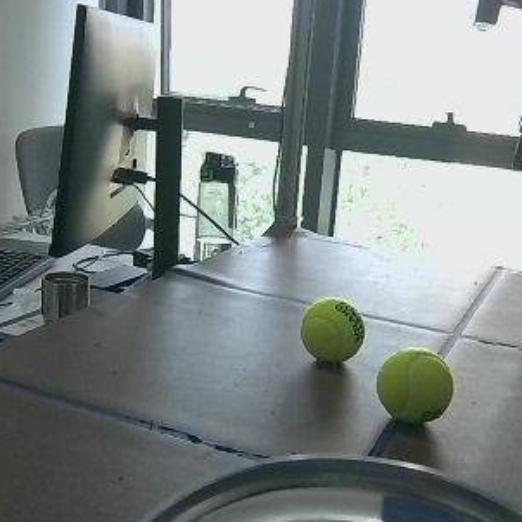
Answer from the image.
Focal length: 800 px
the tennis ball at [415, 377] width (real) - 6.4 centimetres
